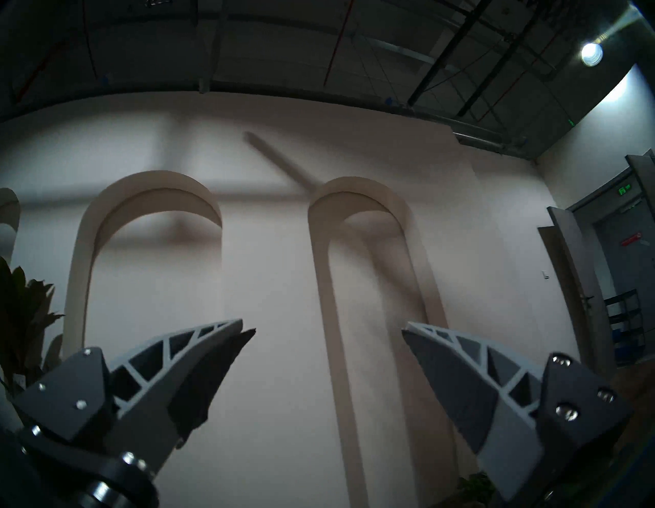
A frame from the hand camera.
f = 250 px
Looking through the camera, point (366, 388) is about 140 centimetres away.
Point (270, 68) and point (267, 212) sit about 311 centimetres from each other.
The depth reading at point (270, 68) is 333 centimetres.
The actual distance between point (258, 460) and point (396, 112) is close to 278 centimetres.
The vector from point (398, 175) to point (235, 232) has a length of 130 centimetres.
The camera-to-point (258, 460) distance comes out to 97 centimetres.
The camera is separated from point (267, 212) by 147 centimetres.
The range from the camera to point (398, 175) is 191 centimetres.
